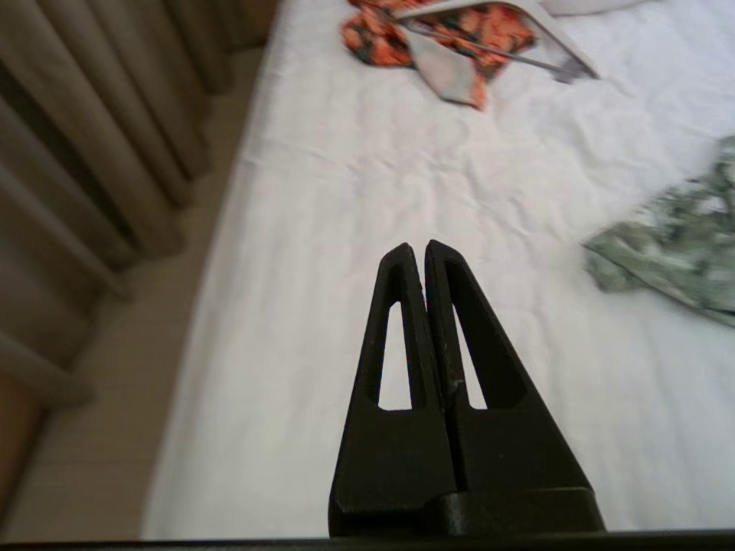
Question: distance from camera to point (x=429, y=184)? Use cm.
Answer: I'd estimate 81.5 cm.

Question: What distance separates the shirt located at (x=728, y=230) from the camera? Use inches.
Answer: About 23.9 in from the camera.

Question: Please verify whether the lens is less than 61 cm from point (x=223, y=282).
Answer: no

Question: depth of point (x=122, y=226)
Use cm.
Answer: The camera is 146.4 cm from point (x=122, y=226).

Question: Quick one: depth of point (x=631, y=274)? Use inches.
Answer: Estimated at 24.8 in.

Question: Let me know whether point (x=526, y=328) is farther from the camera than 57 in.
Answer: no

